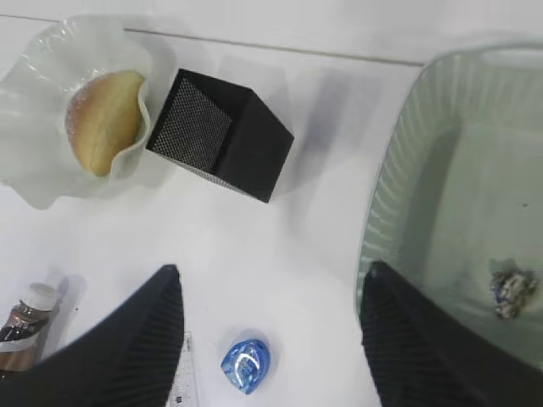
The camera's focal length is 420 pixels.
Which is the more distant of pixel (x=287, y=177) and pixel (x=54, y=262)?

My answer is pixel (x=54, y=262).

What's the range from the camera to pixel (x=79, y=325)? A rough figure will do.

Looks like 18 in.

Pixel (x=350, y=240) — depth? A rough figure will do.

Somewhere near 15 in.

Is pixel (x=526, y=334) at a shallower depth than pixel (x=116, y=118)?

Yes

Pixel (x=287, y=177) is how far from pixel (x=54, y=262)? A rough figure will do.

Around 11 in, point to point.

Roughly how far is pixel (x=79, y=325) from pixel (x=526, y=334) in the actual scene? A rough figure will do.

Looks like 17 in.

